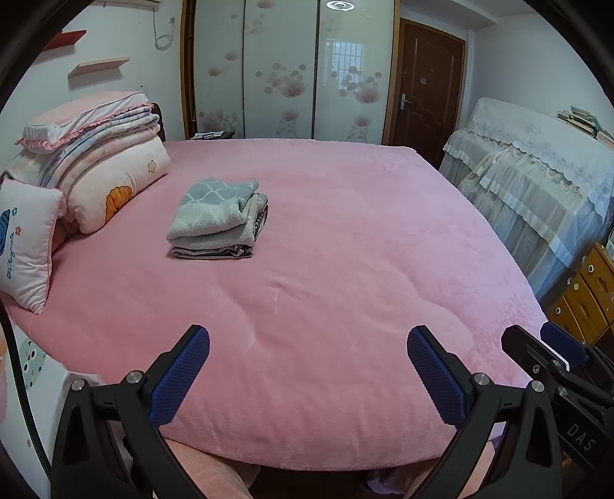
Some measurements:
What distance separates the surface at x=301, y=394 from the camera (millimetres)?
300 mm
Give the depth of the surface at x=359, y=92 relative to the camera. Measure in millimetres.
1755 mm
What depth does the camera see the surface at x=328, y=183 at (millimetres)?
879 mm
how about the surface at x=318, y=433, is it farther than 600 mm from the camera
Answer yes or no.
No
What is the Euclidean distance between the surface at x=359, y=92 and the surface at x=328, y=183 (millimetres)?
1591 mm
